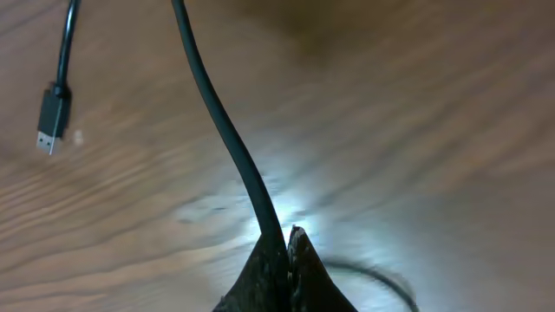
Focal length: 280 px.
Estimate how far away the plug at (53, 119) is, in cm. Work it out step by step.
True span ≈ 1.7 cm
Edge pixels: (40, 117), (67, 122)
Apparent span = √((67 − 40)² + (122 − 117)²) = 27 px
Depth = focal length × true span / apparent span = 280 × 1.7 / 27 = 17.6 cm
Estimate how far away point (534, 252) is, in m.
0.178
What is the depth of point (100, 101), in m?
0.180
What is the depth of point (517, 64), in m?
0.145
